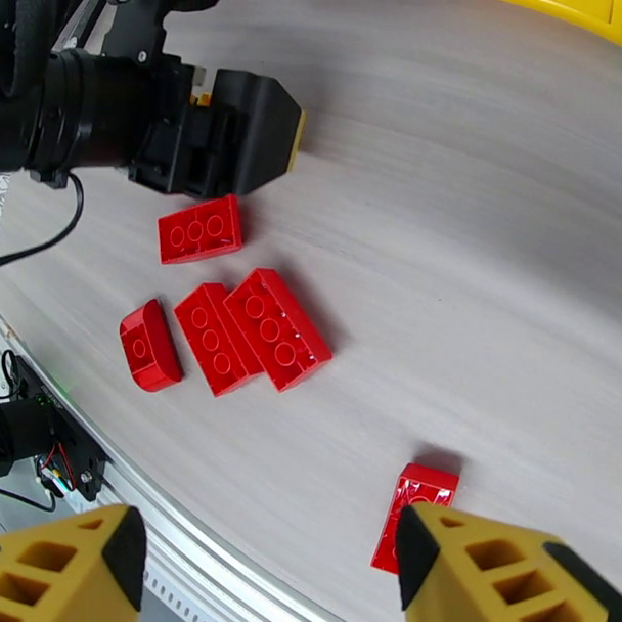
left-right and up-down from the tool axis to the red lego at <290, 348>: right 0.4 centimetres, down 3.9 centimetres
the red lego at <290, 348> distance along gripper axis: 14.3 centimetres
